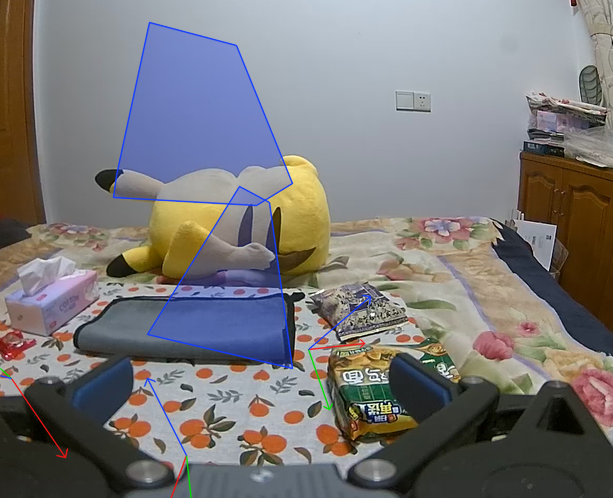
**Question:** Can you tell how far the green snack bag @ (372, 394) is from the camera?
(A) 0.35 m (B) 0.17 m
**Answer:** (A) 0.35 m

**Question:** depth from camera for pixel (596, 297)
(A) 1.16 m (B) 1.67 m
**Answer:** (A) 1.16 m

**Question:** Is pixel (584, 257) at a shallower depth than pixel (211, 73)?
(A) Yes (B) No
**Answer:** (A) Yes

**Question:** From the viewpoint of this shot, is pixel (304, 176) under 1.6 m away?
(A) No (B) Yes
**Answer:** (B) Yes

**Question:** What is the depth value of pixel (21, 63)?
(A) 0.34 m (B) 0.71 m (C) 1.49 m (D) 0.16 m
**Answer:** (C) 1.49 m

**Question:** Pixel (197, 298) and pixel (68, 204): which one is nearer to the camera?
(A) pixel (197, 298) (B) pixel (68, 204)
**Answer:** (A) pixel (197, 298)

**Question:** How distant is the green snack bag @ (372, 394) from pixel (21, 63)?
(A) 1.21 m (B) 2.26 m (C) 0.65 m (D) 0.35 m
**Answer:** (B) 2.26 m

